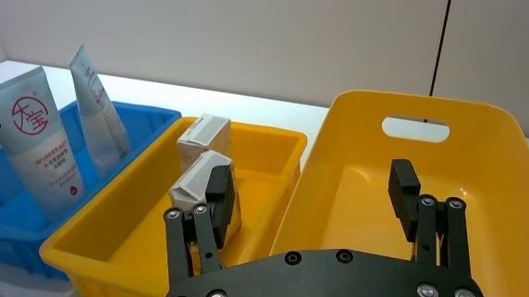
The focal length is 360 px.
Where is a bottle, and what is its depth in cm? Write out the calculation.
Pixel: (42, 148)
Endpoints: (12, 79), (58, 210)
Size in pixels = sqrt((58 - 12)**2 + (210 - 79)**2) = 139 px
Actual size ~ 14.5 cm
Distance = focal length * actual size / size in pixels = 360 * 14.5 / 139 = 37.6 cm
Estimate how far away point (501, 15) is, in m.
0.486
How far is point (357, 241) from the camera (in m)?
0.401
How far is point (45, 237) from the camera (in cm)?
31.6
